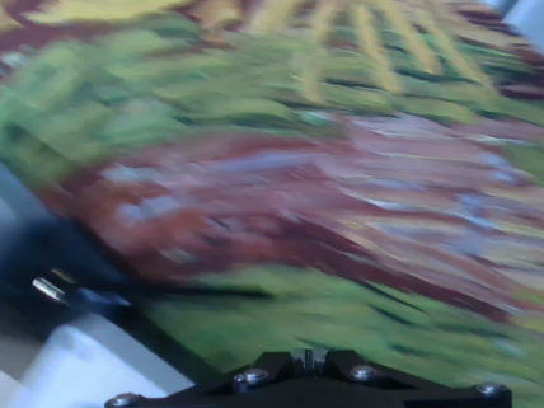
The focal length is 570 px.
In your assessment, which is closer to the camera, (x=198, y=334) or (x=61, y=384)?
(x=61, y=384)

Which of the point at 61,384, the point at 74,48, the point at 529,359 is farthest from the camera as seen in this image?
the point at 74,48

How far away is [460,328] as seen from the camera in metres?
0.307

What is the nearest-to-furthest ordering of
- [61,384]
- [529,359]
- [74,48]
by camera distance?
[61,384], [529,359], [74,48]

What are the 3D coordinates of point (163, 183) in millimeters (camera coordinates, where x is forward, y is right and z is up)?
(327, -60, 11)

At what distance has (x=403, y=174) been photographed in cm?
31.3

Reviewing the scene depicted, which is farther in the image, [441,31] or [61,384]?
[441,31]

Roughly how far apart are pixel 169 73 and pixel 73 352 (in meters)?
0.157

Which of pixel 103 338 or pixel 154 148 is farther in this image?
pixel 154 148

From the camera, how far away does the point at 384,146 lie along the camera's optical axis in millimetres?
314

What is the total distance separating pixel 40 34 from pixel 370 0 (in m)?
0.187

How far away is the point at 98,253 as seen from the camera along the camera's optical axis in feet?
1.063

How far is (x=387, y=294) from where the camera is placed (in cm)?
31.2

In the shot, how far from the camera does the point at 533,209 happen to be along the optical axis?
0.305 m

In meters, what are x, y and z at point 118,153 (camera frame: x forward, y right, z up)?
(0.330, -0.085, 0.028)

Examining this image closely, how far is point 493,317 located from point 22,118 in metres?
0.284

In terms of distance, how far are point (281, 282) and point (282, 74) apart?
0.381ft

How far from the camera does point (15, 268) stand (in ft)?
1.059

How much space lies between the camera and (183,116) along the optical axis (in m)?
0.327

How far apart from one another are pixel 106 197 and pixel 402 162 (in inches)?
6.55

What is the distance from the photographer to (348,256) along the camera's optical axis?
12.39 inches

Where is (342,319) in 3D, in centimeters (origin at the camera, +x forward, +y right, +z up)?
(31.4, 3.9, -6.4)

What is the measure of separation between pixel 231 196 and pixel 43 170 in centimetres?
10.6
